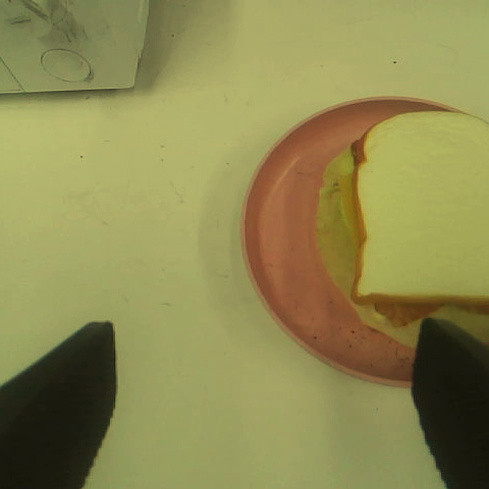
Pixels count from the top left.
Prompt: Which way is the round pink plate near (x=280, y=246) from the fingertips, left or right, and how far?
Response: Right: 1.6 cm

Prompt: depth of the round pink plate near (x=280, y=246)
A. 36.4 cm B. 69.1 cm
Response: A.

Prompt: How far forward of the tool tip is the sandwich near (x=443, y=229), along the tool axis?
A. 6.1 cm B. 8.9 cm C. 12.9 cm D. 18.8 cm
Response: D.

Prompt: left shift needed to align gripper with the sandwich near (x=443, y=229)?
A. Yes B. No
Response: B.

